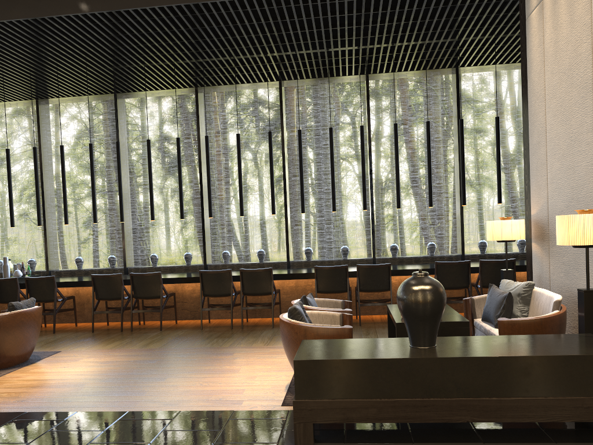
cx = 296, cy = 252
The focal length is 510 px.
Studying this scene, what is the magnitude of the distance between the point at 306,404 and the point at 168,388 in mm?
1789

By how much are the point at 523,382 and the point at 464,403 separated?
351 millimetres

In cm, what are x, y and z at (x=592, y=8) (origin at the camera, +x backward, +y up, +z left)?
(-390, 186, -225)

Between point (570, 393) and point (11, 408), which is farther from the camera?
point (11, 408)

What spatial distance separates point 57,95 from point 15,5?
347 centimetres

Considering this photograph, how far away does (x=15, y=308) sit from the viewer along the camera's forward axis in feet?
17.6

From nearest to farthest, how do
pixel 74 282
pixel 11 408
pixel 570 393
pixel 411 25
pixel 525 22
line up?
pixel 570 393
pixel 11 408
pixel 525 22
pixel 411 25
pixel 74 282

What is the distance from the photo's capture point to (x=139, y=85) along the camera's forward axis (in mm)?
8906

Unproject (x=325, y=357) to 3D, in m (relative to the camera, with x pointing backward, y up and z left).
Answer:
(-3.09, -0.63, -0.18)

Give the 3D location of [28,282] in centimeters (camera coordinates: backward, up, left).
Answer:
(-746, -43, 391)

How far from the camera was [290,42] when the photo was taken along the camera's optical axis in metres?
7.32

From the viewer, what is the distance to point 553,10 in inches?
181

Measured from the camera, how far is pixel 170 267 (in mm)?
9321

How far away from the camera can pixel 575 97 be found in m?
4.24

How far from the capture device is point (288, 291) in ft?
25.7

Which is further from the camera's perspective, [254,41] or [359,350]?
[254,41]

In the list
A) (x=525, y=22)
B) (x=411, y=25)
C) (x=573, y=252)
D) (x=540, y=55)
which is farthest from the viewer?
(x=411, y=25)

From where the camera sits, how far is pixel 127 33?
6.57m

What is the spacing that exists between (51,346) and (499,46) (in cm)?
755

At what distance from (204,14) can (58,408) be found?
16.8 ft

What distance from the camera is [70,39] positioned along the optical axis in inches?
265

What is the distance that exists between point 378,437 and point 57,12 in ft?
19.1

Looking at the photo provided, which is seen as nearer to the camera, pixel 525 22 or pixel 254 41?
pixel 525 22
